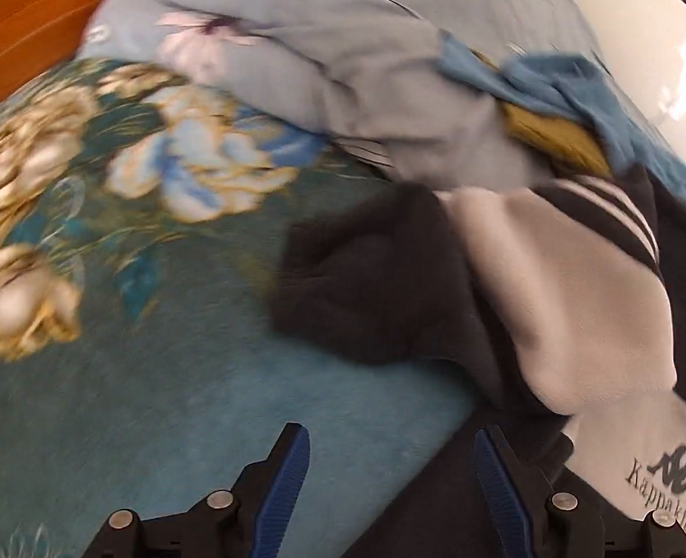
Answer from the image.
Determine whether the point at (182, 76) is located at a distance greater than 13 cm from the camera.
Yes.

How far is it from the teal flowered blanket at pixel (92, 391) over to the jacket at pixel (440, 554) (centimetres)? Tell me briefly.
Roughly 23.0 cm.

Could you estimate how far the point at (685, 404) is from the camera (centimetres)? Tell me briefly.
Somewhere near 19.5 cm.

How far off is the teal flowered blanket at pixel (92, 391) from whoever took this picture (centimetres)? Tell me briefly.
Somewhere near 17.4 cm.

Give the depth of the jacket at pixel (440, 554) relative to the camera. (in centimetres) Answer in a sentence.
It's 14.9 cm away.

